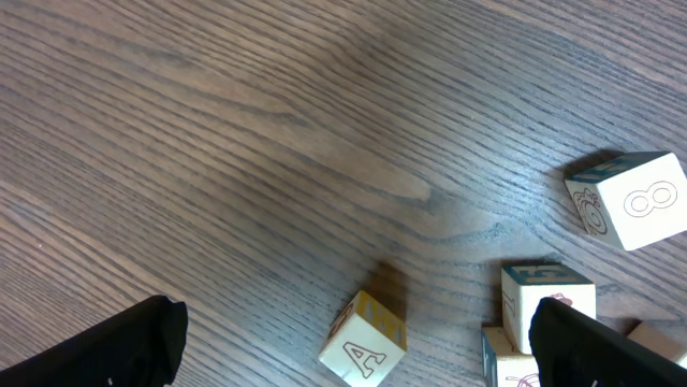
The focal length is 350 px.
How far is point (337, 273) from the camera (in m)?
0.190
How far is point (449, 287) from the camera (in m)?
0.181
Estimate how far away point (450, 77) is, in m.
0.173
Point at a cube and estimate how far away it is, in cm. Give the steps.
Pixel: (630, 202)
Edges: (616, 158), (651, 242)
Apparent size = √((651 − 616)² + (242 − 158)²) = 91 px
True size ≈ 3.9 cm
Distance = focal length × true size ÷ apparent size = 350 × 3.9 ÷ 91 = 15.0 cm
